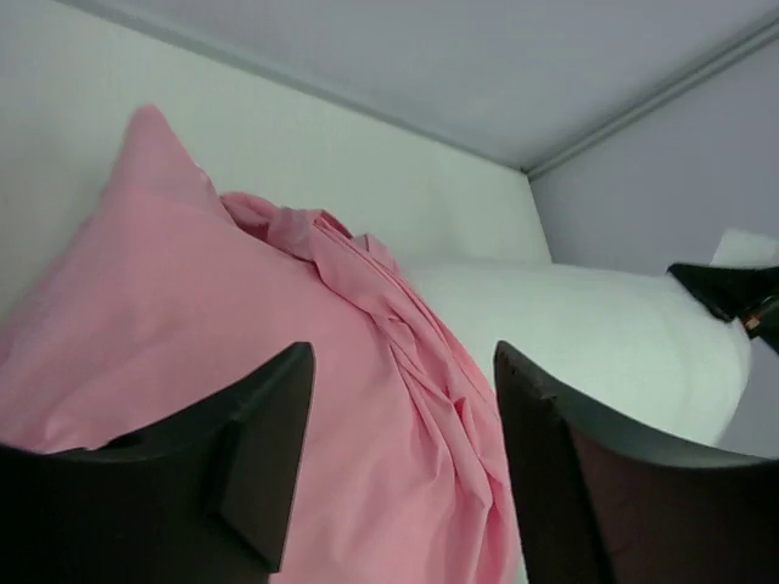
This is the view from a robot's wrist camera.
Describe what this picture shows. Two dark gripper fingers are held over a piece of pink fabric on a pale surface, with a rounded white object and a small black item to the right.
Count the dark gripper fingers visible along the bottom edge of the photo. Two
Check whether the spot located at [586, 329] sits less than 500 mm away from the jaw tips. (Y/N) Y
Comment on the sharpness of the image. Soft and slightly blurry
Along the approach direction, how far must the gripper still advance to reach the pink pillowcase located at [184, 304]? About 74 mm
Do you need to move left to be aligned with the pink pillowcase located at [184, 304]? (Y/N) Y
